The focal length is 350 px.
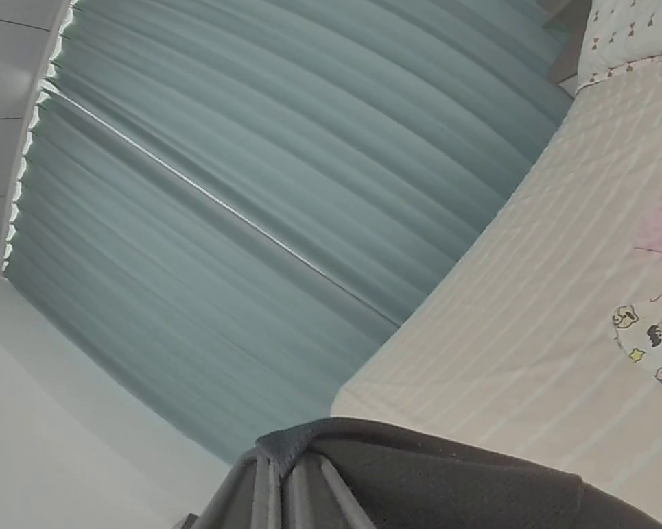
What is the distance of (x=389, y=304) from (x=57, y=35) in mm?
2522

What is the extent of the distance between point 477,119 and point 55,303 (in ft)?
9.601

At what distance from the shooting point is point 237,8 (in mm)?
1434

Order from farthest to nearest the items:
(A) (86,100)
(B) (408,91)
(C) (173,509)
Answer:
(C) (173,509)
(A) (86,100)
(B) (408,91)

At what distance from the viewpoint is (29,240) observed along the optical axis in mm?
2033

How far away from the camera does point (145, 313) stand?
2.041 meters

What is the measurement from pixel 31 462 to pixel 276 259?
2.115 metres

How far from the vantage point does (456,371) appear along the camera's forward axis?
0.858 metres

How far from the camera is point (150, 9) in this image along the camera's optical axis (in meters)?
1.467

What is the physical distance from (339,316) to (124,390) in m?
1.726

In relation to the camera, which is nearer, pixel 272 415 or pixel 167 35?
pixel 167 35

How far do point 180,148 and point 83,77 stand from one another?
2.720ft

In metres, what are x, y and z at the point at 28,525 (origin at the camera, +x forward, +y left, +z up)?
(1.331, 1.737, -1.603)

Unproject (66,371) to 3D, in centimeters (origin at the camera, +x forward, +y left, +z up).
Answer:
(203.8, 185.7, -78.2)

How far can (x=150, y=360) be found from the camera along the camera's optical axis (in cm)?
215.4

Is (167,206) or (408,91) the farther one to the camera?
(167,206)

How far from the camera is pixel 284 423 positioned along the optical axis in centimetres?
213.2

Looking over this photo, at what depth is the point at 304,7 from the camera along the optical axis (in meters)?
1.407

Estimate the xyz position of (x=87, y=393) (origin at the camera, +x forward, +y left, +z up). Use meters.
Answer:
(2.035, 1.676, -0.923)

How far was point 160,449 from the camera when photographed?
6.882 feet

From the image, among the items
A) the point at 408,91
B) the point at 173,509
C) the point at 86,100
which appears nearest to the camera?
the point at 408,91

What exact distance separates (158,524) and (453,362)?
2.270m

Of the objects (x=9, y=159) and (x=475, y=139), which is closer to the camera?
(x=475, y=139)
